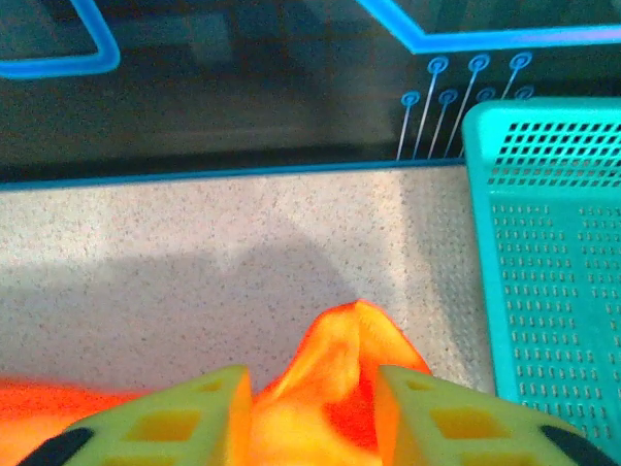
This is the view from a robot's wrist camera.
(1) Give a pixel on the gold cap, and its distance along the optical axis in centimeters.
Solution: The camera can't see the gold cap from here.
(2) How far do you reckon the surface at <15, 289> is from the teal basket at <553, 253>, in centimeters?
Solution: The teal basket at <553, 253> lies at a distance from the surface at <15, 289> of about 55.9cm.
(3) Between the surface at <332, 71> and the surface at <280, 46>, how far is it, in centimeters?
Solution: The estimated distance from the surface at <332, 71> to the surface at <280, 46> is 5.3cm.
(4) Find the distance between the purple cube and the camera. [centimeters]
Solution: I can't tell, because I don't see any purple cube.
